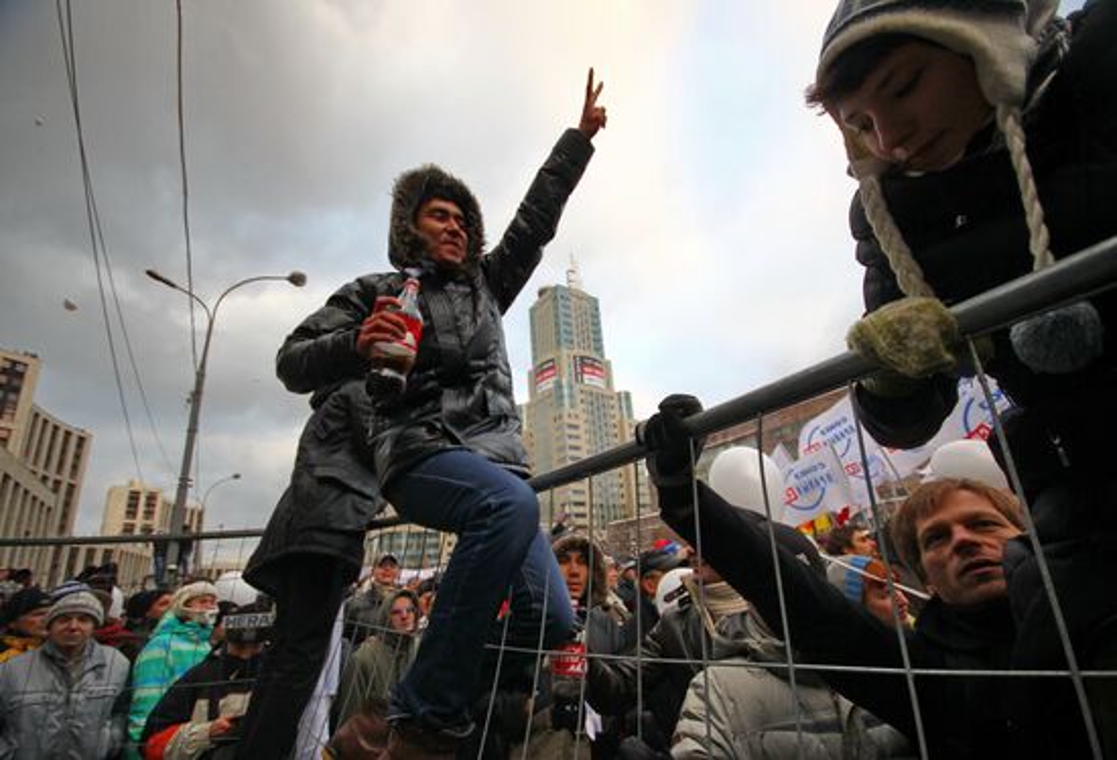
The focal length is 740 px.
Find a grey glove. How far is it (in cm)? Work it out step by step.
Position in the image: (908, 338)
Edge pixels: (845, 336), (959, 340)
Size in pixels = √((959 − 845)² + (340 − 336)²) = 114 px
True size ≈ 13.6 cm
Depth = focal length × true size / size in pixels = 740 × 13.6 / 114 = 88.3 cm
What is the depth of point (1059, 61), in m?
0.958
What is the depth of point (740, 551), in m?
1.241
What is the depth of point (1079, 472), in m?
0.970
